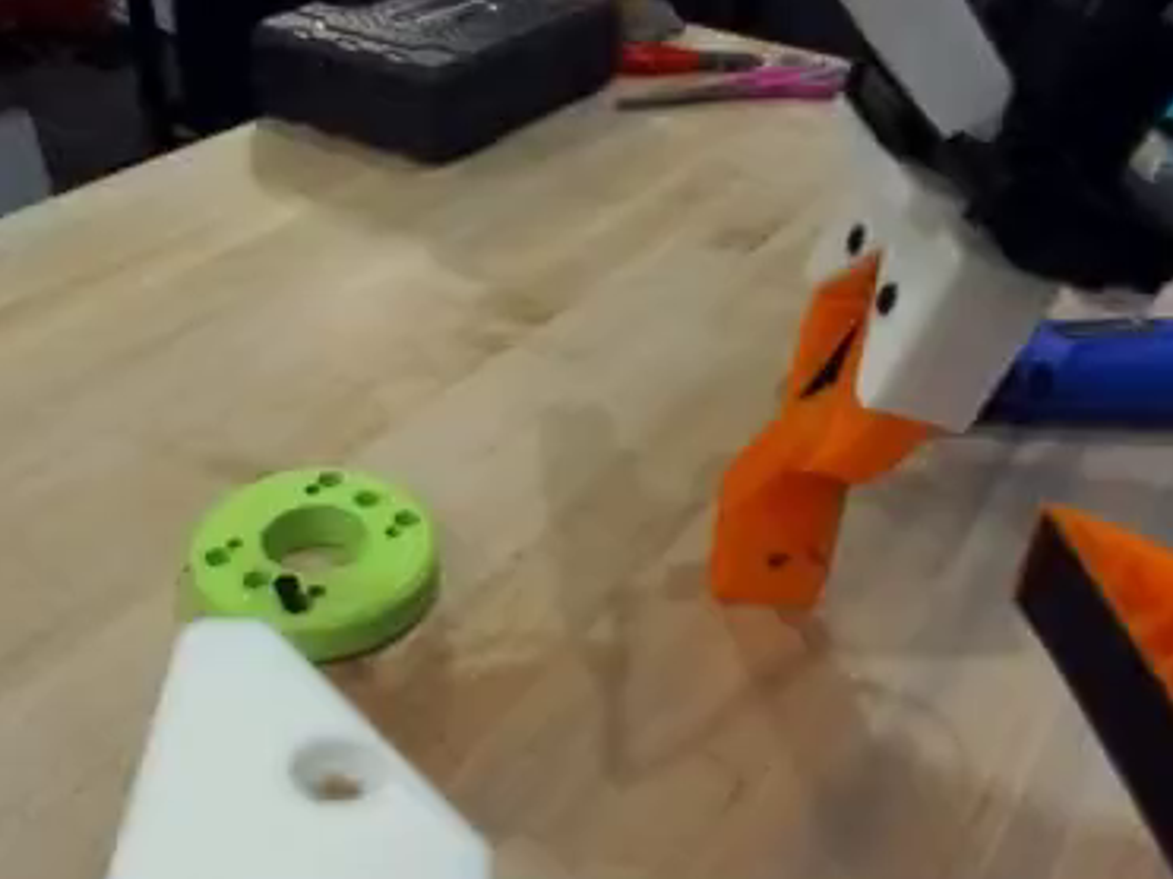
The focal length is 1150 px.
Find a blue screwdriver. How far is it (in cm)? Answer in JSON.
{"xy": [1111, 371], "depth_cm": 49.8}
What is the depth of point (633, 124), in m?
0.810
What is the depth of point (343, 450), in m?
0.494
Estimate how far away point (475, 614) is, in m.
0.416
